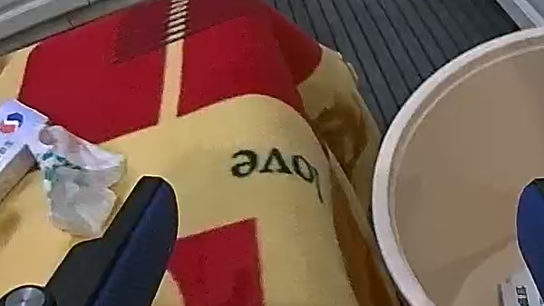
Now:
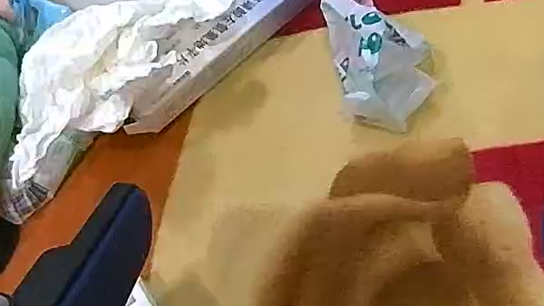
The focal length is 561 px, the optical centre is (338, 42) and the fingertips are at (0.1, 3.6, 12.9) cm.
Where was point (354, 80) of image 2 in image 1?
[55, 204]
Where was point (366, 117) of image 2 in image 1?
[68, 230]
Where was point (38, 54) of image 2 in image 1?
out of view
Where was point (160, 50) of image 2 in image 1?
out of view
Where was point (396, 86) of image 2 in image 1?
[86, 203]
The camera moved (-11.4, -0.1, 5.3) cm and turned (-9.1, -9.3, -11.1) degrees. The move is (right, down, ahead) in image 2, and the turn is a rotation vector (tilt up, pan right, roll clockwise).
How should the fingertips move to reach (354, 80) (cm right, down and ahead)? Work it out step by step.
Same point in image 1: (55, 204)
Lens distortion: too large to triangulate
Estimated depth ~ 21.8 cm
Right of the camera = (x - centre x) * depth / focal length = (354 - 338) * 21.8 / 561 = 0.6 cm
Down from the camera = (y - centre y) * depth / focal length = (80 - 42) * 21.8 / 561 = 1.5 cm
Offset = (right, down, depth) - fingertips = (0.6, 1.5, 21.8) - (0.1, 3.6, 12.9) = (0.5, -2.1, 8.9) cm
Between the fingers? no
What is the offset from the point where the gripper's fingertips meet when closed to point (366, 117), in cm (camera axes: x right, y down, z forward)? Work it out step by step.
Same point in image 1: (68, 230)
Lens distortion: too large to triangulate
Estimated depth ~ 22.1 cm
Right of the camera = (x - centre x) * depth / focal length = (366 - 338) * 22.1 / 561 = 1.1 cm
Down from the camera = (y - centre y) * depth / focal length = (117 - 42) * 22.1 / 561 = 3.0 cm
Offset = (right, down, depth) - fingertips = (1.1, 3.0, 22.1) - (0.1, 3.6, 12.9) = (1.0, -0.6, 9.2) cm
Between the fingers? no
